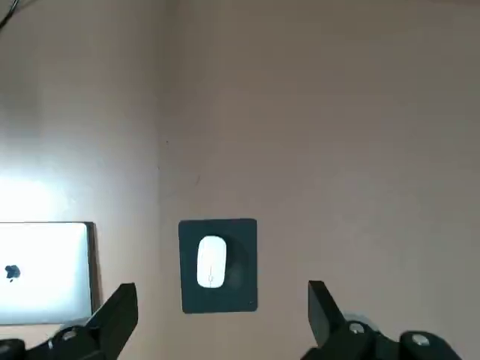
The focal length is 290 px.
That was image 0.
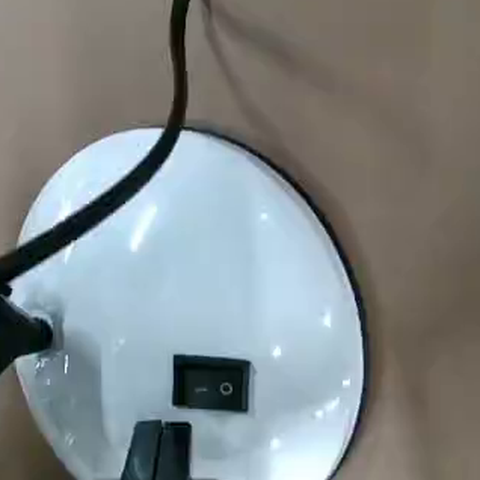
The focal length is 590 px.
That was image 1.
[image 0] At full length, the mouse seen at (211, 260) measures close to 11.0 centimeters.
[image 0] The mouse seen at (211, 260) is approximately 5.7 centimeters in width.
